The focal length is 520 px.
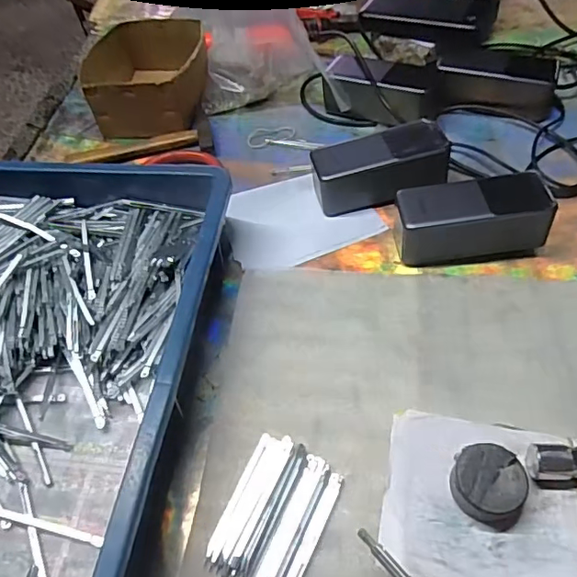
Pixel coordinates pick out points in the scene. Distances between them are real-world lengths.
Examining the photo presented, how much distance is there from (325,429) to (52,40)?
5.693 ft

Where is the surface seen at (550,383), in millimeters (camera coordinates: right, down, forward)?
(200, 73, 397)

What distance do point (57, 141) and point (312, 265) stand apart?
35.8 cm

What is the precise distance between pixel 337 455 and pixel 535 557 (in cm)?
14.1

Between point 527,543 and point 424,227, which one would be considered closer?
point 527,543

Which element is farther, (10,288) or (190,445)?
(10,288)

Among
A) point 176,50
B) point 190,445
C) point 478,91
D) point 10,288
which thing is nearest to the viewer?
point 190,445

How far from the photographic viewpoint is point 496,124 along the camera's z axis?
22.34 inches

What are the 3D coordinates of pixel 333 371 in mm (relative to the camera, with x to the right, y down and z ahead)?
(37, 67, 421)

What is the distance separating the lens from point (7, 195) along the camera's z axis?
491 mm

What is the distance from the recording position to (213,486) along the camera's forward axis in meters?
0.37

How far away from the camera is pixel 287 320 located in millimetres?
450

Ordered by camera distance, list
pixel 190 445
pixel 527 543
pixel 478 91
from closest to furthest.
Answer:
1. pixel 527 543
2. pixel 190 445
3. pixel 478 91

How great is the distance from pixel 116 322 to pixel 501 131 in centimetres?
44.1

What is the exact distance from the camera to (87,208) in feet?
1.61

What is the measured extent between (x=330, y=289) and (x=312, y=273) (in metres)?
0.03

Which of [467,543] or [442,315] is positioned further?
[442,315]

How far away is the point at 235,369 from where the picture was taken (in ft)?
1.40

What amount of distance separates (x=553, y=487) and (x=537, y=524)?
0.02 m

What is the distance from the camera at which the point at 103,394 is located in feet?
1.32

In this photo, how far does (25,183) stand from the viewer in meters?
0.49

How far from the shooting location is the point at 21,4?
1.69 meters

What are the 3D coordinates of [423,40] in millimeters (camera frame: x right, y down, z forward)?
(158, -290, 609)
